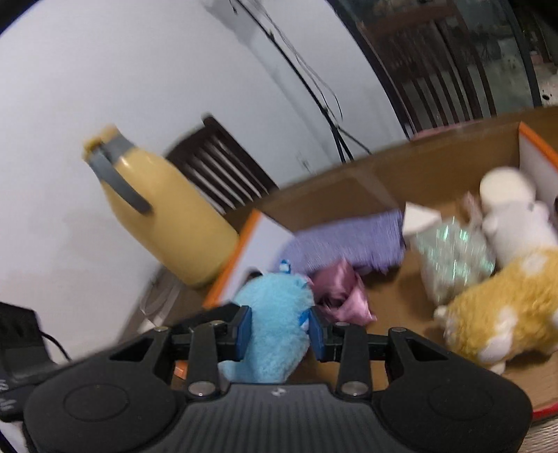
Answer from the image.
| cardboard box pixel | (348, 181) |
